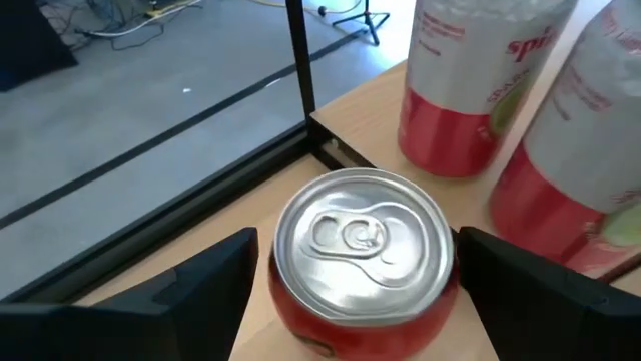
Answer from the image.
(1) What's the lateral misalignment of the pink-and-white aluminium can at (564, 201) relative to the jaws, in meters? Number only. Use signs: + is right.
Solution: +0.087
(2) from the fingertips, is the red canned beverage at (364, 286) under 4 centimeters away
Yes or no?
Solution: Yes.
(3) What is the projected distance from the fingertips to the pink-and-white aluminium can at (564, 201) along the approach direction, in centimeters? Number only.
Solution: 2.3
